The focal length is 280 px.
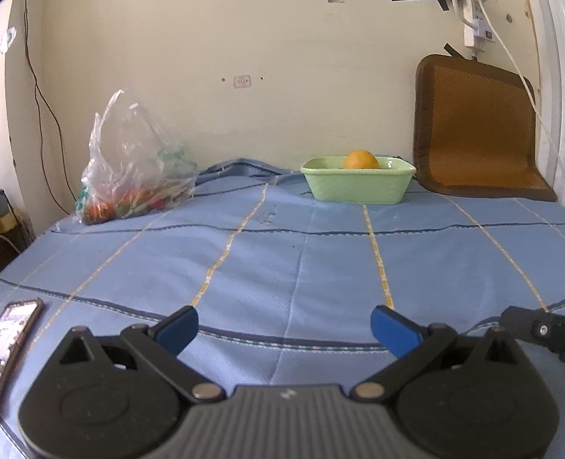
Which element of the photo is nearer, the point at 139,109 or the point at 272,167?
the point at 139,109

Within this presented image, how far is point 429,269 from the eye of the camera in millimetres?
221

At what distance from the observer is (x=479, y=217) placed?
31.1 cm

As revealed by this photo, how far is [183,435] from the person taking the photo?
41 millimetres

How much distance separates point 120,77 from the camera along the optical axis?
1.544 feet

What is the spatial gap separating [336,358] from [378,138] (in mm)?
476

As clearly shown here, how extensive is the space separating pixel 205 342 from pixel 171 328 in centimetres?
8.4

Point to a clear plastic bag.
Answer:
(133, 164)

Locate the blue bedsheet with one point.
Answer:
(300, 257)

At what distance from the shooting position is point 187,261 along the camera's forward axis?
27.4 cm

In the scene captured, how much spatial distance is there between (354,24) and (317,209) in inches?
15.26

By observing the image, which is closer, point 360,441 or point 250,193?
point 360,441

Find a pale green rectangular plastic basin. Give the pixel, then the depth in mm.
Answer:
(357,184), 366 mm

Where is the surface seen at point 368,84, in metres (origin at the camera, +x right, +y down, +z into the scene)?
(0.167, -0.287, 0.467)

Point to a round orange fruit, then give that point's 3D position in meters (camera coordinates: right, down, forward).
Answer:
[360, 159], at (0.129, -0.118, 0.440)

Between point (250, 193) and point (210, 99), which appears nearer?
point (250, 193)

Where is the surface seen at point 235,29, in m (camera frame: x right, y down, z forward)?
(-0.094, -0.395, 0.432)

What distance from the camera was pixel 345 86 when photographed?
47.5 cm

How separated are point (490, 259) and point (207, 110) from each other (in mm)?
538

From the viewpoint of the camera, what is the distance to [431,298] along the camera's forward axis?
187mm

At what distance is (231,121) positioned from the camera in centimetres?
52.0
